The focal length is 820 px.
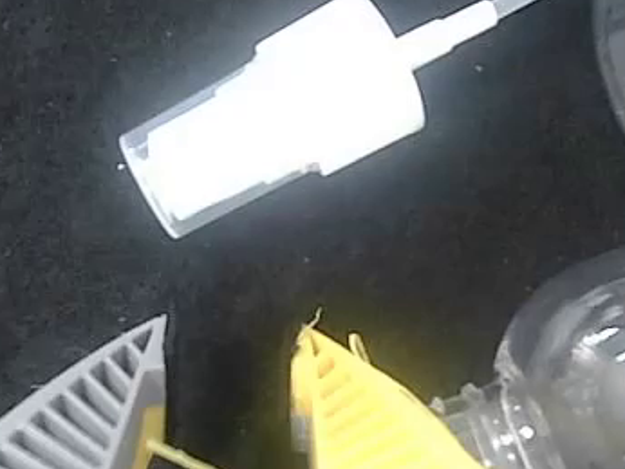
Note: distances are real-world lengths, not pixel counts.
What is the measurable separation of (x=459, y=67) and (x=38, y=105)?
7.3 cm

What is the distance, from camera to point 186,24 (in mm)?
141

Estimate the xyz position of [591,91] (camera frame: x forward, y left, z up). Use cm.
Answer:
(14.1, -4.6, 2.4)

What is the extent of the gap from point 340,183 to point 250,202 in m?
0.02

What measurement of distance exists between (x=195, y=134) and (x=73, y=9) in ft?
0.12

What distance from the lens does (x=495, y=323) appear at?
0.14 m

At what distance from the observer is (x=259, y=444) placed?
136mm

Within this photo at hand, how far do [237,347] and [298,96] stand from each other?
4.3 centimetres

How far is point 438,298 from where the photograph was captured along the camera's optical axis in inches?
5.44

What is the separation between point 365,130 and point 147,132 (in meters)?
0.03

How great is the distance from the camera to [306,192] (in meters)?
0.14

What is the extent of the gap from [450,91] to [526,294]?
3.6 centimetres

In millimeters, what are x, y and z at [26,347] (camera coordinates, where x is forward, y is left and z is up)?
(136, 48, -19)

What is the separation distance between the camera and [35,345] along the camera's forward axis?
13.6 cm

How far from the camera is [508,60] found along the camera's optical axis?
14.1 cm

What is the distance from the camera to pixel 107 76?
140mm

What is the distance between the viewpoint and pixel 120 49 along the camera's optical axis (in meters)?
0.14

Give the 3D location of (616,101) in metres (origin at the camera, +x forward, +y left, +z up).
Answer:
(0.138, -0.050, 0.022)
